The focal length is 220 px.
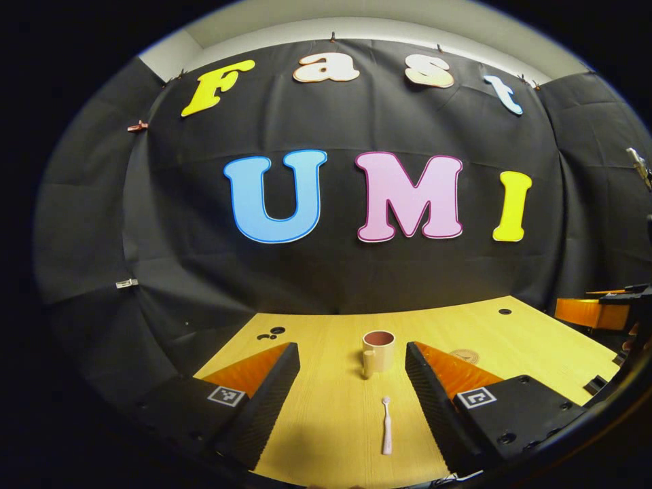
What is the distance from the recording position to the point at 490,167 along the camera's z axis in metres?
0.558

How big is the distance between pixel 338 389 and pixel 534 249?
96.5 cm

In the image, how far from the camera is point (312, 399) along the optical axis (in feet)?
1.164

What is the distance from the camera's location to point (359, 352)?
1.759ft

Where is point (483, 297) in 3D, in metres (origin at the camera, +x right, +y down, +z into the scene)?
(0.643, 0.253, 0.704)

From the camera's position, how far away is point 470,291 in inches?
27.49

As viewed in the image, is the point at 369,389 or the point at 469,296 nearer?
the point at 369,389

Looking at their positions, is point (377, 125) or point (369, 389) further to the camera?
point (377, 125)

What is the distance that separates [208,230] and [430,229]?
2.429ft

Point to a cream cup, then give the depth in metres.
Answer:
(378, 351), 0.425 metres

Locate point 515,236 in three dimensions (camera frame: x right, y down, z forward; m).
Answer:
(0.723, -0.043, 0.605)

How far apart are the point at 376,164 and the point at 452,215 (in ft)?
1.031

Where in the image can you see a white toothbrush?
(387, 426)

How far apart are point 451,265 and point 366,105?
687mm

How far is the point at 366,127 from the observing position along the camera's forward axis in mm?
576

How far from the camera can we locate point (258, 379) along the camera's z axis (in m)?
0.094

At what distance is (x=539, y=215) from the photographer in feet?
1.864

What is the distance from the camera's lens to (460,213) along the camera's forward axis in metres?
0.619

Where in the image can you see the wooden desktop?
[329,421]
